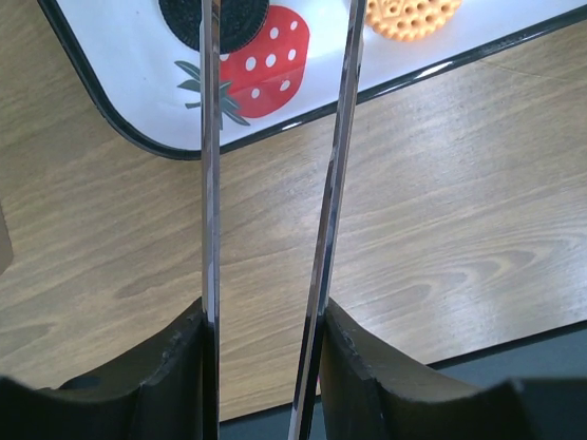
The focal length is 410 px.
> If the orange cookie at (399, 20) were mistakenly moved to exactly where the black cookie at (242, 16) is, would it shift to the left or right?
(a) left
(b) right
(a) left
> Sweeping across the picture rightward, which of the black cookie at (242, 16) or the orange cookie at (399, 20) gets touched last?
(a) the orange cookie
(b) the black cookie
(a) the orange cookie
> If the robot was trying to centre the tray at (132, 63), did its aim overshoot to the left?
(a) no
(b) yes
(a) no
